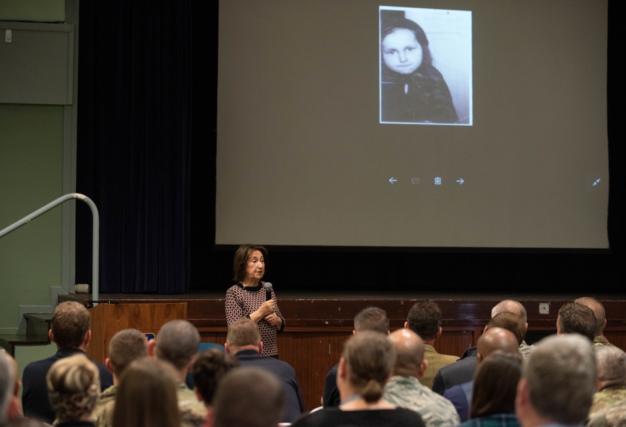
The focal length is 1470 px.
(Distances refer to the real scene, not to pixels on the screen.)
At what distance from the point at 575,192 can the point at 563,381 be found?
10598 millimetres

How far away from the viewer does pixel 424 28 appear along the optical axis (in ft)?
43.1

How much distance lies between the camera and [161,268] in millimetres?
12502

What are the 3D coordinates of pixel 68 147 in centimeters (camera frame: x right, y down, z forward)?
(-205, -55, 1234)

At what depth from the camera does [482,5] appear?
44.2ft

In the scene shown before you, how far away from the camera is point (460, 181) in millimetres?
13435

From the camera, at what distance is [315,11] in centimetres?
1308

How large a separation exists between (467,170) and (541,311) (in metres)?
2.05

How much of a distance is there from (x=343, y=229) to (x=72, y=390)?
9.12m

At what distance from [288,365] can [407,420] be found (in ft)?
7.93

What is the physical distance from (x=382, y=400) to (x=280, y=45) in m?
8.84

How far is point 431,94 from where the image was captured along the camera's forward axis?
43.1 ft

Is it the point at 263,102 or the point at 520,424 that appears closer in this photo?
the point at 520,424

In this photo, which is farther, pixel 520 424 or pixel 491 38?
pixel 491 38

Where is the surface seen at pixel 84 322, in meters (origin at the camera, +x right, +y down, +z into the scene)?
(-0.97, 0.46, 6.23)

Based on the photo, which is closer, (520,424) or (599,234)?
(520,424)

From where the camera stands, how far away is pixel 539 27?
1364 cm

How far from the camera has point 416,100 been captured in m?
13.1

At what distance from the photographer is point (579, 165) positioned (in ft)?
45.3

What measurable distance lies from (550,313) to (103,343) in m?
3.84

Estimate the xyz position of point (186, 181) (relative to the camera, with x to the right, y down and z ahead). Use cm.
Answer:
(-110, -28, 1276)
